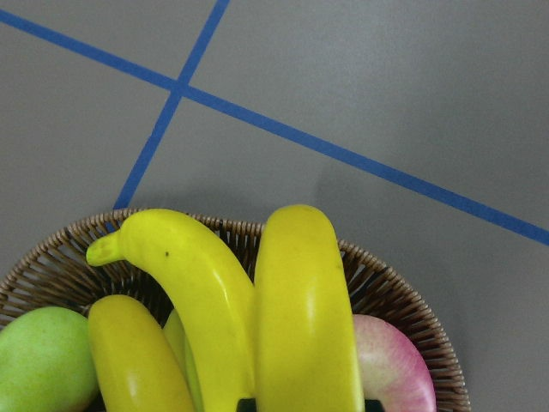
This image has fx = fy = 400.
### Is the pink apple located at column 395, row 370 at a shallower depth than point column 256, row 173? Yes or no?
Yes

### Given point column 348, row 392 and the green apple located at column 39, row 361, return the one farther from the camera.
green apple located at column 39, row 361

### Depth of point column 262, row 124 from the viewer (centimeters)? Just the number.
30.7

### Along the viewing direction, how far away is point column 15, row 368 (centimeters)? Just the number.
21.3

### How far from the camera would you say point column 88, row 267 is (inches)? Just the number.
10.4

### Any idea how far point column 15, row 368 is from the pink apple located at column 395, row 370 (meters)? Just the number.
0.203

